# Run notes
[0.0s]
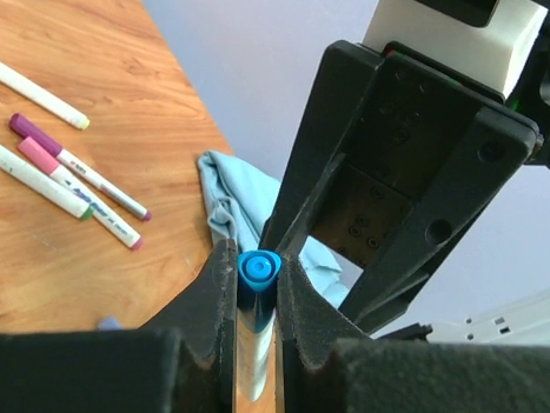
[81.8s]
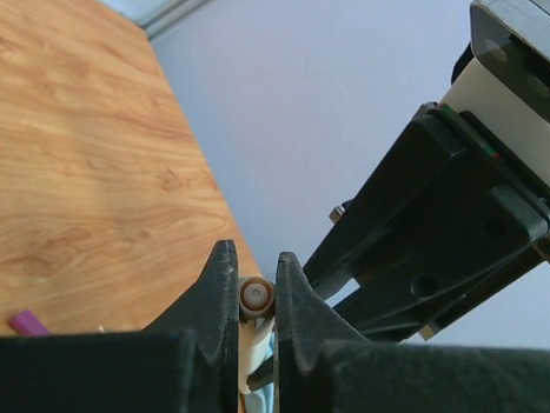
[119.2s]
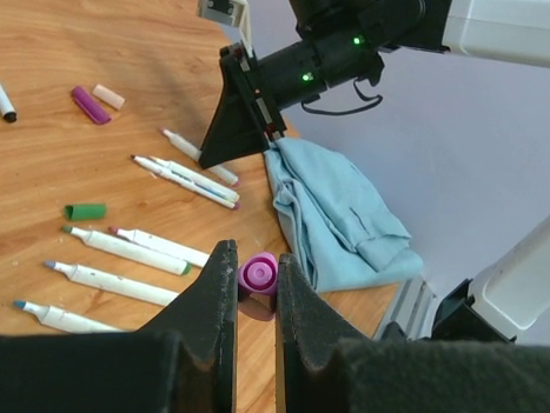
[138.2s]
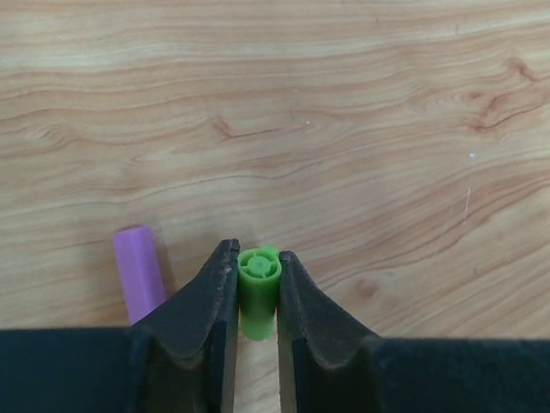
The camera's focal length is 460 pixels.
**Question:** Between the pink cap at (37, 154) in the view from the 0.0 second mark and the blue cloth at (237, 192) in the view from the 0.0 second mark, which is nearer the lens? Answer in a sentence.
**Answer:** Of the blue cloth at (237, 192) in the view from the 0.0 second mark and the pink cap at (37, 154) in the view from the 0.0 second mark, the one in front from the camera's view is the pink cap.

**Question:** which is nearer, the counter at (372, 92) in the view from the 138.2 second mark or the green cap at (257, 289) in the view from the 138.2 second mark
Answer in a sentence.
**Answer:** Between the counter at (372, 92) in the view from the 138.2 second mark and the green cap at (257, 289) in the view from the 138.2 second mark, the one closer to the camera is the green cap.

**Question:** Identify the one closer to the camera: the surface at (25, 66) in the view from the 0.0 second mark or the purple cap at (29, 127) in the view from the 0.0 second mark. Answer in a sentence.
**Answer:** Between the surface at (25, 66) in the view from the 0.0 second mark and the purple cap at (29, 127) in the view from the 0.0 second mark, the lens is nearest to the purple cap at (29, 127) in the view from the 0.0 second mark.

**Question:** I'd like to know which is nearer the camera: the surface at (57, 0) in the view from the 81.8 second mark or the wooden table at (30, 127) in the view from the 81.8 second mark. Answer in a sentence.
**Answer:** Between the surface at (57, 0) in the view from the 81.8 second mark and the wooden table at (30, 127) in the view from the 81.8 second mark, the one closer to the camera is the wooden table at (30, 127) in the view from the 81.8 second mark.

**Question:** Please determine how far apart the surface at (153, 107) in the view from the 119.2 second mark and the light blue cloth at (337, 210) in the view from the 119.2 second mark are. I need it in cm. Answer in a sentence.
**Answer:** The straight-line distance between the surface at (153, 107) in the view from the 119.2 second mark and the light blue cloth at (337, 210) in the view from the 119.2 second mark is 27.3 cm.

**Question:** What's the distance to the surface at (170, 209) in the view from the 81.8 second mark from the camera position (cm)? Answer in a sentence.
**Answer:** From where the picture was taken, the surface at (170, 209) in the view from the 81.8 second mark is about 52.0 cm away.

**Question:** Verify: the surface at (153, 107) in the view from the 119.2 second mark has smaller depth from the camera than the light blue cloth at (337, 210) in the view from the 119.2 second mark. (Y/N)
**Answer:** Y

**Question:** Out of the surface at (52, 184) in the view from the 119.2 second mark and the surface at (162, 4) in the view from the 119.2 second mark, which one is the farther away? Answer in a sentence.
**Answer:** Depth comparison of the surface at (52, 184) in the view from the 119.2 second mark and the surface at (162, 4) in the view from the 119.2 second mark: the farther is the surface at (162, 4) in the view from the 119.2 second mark.

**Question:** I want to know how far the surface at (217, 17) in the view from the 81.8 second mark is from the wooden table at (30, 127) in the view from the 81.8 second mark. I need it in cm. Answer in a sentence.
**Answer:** Taking depth into account, the surface at (217, 17) in the view from the 81.8 second mark and the wooden table at (30, 127) in the view from the 81.8 second mark are 47.9 cm apart.

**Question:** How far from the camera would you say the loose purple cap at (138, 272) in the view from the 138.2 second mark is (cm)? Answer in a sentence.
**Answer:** Seen from the camera, the loose purple cap at (138, 272) in the view from the 138.2 second mark lies at a depth of 14.0 cm.

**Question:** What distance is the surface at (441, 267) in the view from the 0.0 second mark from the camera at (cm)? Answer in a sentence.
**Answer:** The estimated depth of the surface at (441, 267) in the view from the 0.0 second mark from the camera is 73.8 cm.

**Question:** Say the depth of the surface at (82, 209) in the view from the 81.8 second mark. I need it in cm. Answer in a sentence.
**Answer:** The camera sees the surface at (82, 209) in the view from the 81.8 second mark at a depth of 37.0 cm.

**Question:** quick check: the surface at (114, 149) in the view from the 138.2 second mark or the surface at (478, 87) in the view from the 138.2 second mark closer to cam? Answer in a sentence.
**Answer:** In the depth comparison of the surface at (114, 149) in the view from the 138.2 second mark and the surface at (478, 87) in the view from the 138.2 second mark, the closer one is the surface at (114, 149) in the view from the 138.2 second mark.

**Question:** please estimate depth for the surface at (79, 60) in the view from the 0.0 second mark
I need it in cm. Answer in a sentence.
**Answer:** The camera sees the surface at (79, 60) in the view from the 0.0 second mark at a depth of 47.6 cm.

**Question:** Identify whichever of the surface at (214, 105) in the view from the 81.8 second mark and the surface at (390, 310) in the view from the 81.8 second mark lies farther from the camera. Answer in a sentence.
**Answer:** Comparing the surface at (214, 105) in the view from the 81.8 second mark with the surface at (390, 310) in the view from the 81.8 second mark, the object at greater depth is the surface at (214, 105) in the view from the 81.8 second mark.

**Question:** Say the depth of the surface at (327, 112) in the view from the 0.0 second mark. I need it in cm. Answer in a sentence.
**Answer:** The surface at (327, 112) in the view from the 0.0 second mark has a depth from the camera of 17.6 cm.

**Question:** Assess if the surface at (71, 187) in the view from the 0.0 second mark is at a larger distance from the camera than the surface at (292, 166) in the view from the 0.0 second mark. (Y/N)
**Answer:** Y

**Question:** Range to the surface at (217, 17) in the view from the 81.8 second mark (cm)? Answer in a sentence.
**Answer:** The camera is separated from the surface at (217, 17) in the view from the 81.8 second mark by 75.4 cm.

